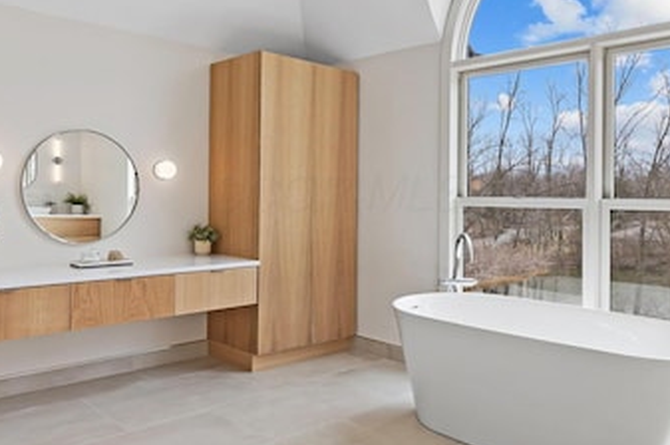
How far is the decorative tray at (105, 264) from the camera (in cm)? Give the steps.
Opposite edges: (69, 265), (134, 263)
Real size ≈ 37.4 cm
Size in pixels = √((134 − 69)² + (265 − 263)²) = 65 px
Focal length ≈ 600 px
Distance from the camera = focal length × real size ÷ size in pixels = 600 × 37.4 ÷ 65 = 345.2 cm
